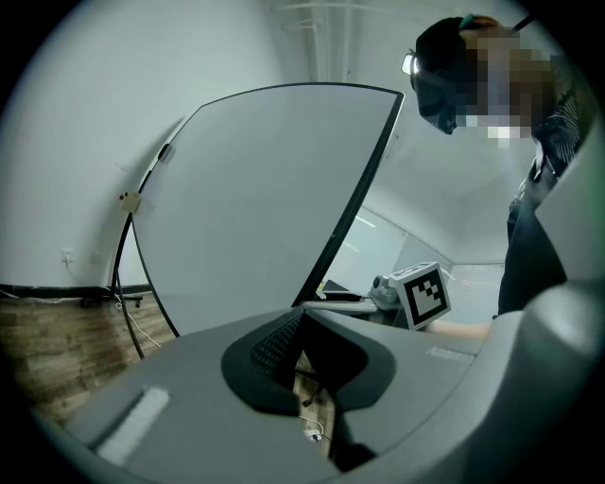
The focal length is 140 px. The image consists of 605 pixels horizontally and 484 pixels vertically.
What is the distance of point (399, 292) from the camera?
142mm

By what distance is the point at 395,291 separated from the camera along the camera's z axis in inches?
6.36

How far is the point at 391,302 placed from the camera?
6.14 inches

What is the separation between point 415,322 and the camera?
0.436ft

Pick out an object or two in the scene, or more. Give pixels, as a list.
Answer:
- whiteboard [264, 198]

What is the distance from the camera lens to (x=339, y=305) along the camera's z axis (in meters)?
0.170

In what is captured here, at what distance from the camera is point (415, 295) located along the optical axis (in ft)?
0.442
